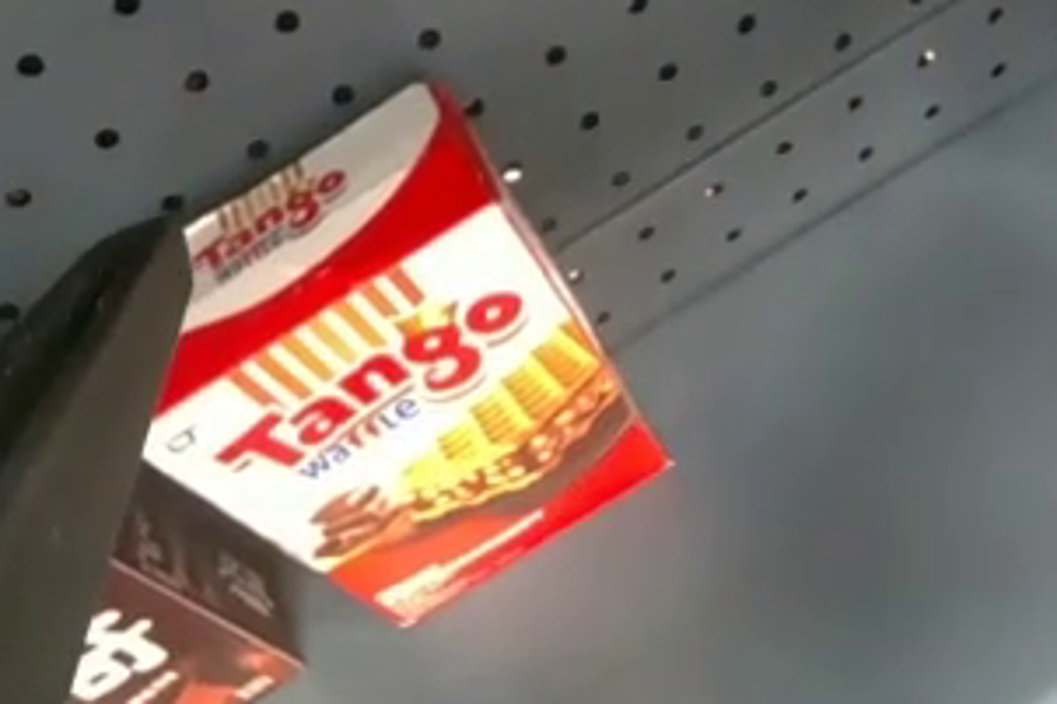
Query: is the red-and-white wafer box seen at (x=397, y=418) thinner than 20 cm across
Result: yes
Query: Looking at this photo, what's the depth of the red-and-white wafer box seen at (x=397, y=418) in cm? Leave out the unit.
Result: 28.4
